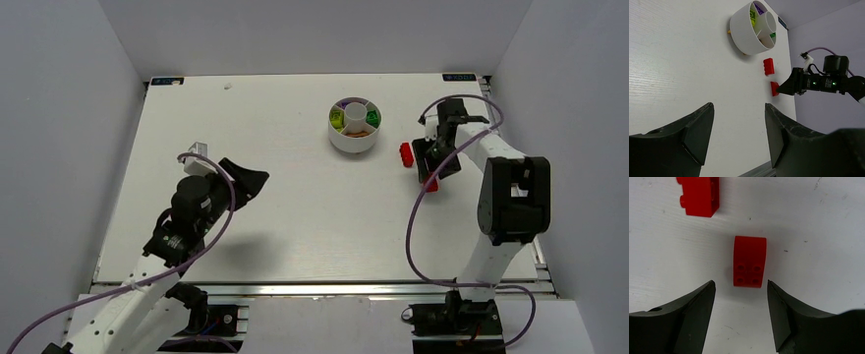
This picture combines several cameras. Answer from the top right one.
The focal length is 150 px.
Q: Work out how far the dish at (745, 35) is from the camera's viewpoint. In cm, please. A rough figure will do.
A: About 40 cm from the camera.
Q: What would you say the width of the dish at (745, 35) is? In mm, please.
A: Around 145 mm, I'd say.
